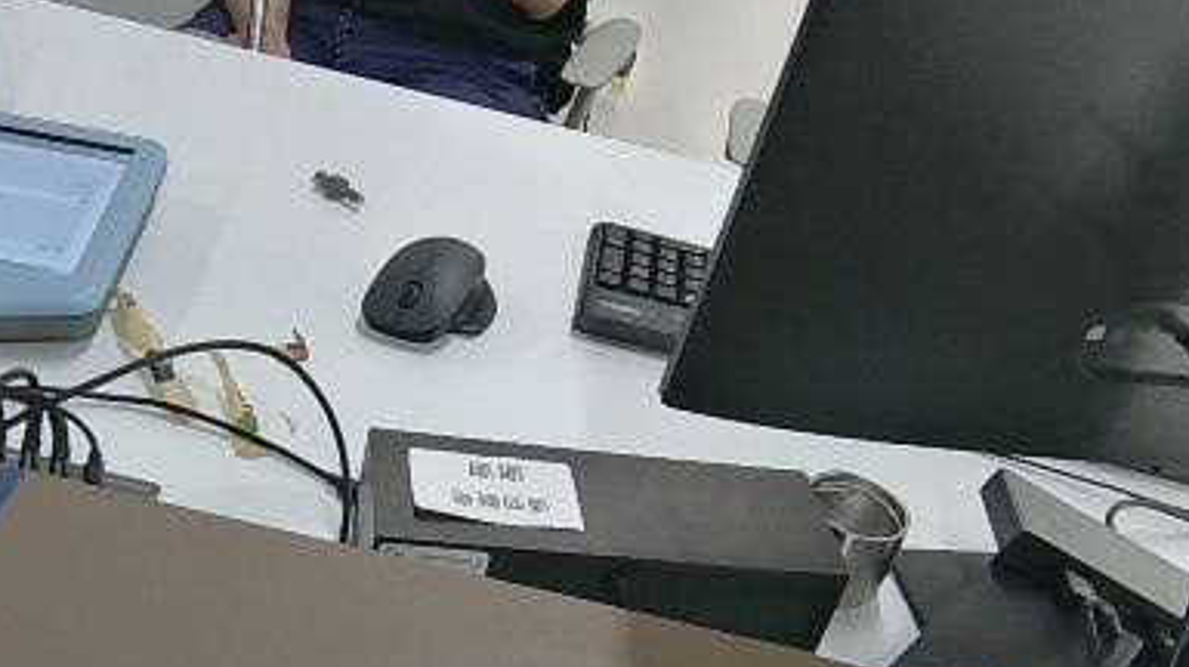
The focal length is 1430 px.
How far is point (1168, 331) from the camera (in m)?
0.624
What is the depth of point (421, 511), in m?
0.642
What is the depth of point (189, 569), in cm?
53.0
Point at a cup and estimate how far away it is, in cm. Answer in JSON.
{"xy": [866, 517], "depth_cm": 77.0}
